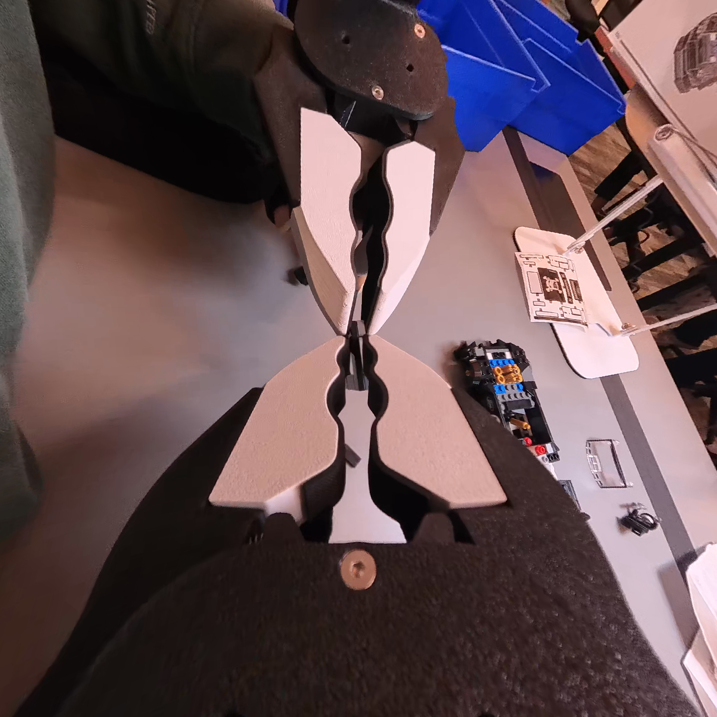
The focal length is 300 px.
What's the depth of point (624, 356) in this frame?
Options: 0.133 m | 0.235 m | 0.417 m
0.417 m
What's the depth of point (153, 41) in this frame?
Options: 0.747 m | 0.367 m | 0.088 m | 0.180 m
0.180 m
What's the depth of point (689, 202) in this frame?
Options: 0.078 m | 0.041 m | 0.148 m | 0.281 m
0.281 m
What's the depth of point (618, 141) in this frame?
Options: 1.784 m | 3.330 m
3.330 m
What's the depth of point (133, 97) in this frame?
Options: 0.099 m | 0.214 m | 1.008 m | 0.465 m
0.214 m
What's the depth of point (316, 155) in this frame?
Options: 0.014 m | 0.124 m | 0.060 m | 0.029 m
0.124 m
